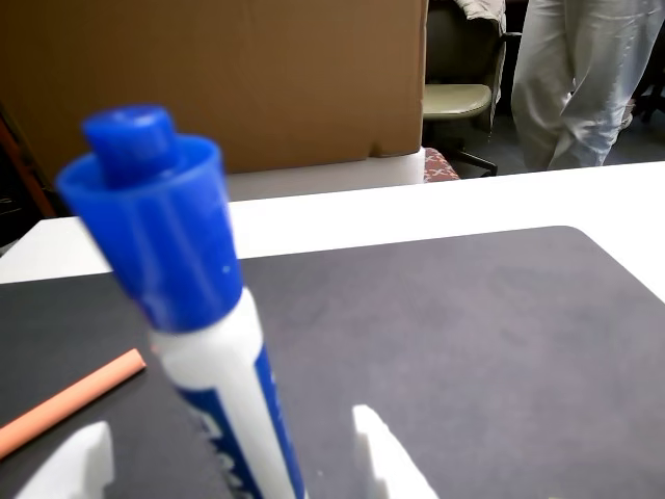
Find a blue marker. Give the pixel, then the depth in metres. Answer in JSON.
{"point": [203, 311], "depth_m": 0.050}
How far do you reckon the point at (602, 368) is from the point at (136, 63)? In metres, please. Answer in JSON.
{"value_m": 0.398}
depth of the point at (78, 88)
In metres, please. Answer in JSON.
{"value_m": 0.330}
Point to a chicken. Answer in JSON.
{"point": null}
